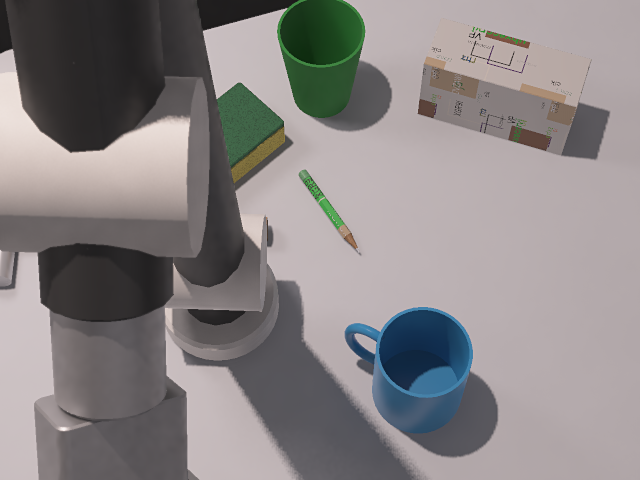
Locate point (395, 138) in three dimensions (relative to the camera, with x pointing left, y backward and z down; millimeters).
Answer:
(-82, -1303, -110)

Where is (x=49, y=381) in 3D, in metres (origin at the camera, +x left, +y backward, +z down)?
(0.266, -1.180, 0.139)

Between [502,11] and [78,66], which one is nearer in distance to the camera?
[78,66]

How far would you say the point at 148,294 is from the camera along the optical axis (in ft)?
1.97

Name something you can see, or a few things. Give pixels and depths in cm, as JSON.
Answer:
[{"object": "box", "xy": [502, 85], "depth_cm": 121.9}, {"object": "mug", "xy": [416, 366], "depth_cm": 118.0}]

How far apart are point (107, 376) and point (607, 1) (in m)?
0.95

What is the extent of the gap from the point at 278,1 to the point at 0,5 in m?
0.43

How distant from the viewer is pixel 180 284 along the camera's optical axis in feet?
3.54

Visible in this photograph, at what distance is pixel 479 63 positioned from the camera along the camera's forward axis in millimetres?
1231

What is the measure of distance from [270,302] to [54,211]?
623 mm

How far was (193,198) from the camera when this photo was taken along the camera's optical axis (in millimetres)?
583

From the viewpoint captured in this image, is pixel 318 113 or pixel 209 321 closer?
pixel 209 321

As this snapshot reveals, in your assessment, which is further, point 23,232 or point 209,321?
point 209,321

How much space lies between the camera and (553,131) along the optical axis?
1.26 meters

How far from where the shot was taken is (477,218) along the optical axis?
1259mm

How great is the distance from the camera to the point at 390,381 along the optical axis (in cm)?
106.9

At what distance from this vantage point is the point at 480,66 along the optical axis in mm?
1230

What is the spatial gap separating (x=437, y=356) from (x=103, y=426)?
0.60 m
